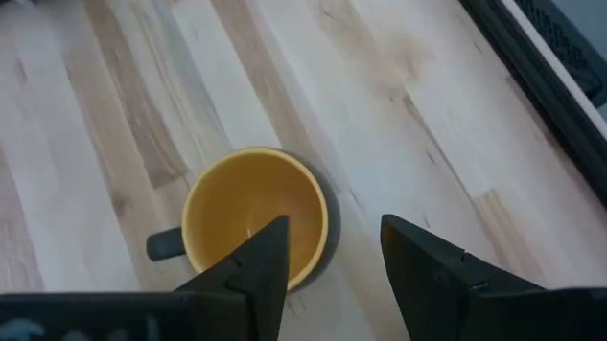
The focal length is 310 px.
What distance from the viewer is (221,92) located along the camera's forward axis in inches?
12.57

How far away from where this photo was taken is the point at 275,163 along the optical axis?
0.195 metres

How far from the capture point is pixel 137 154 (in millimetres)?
314

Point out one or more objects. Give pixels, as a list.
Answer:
- black mug (253, 214)

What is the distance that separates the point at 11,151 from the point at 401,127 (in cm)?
40.2

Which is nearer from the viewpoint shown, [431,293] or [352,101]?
[431,293]

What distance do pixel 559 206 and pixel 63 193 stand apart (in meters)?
0.470

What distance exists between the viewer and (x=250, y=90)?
1.040 ft

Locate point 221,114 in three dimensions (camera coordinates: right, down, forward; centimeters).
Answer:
(-8.3, -5.6, 31.4)

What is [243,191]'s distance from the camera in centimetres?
21.5

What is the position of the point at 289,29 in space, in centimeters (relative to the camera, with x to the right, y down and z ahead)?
(-1.5, -14.9, 32.7)

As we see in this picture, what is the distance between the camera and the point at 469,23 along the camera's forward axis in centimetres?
31.1

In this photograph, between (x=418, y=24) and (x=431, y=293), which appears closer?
(x=431, y=293)

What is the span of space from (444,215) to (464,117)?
9.6 centimetres

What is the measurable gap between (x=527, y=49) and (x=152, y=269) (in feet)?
1.335

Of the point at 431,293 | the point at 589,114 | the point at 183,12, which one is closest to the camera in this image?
the point at 431,293

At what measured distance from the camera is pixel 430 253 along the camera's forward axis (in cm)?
7.5

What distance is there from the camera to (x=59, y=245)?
301mm
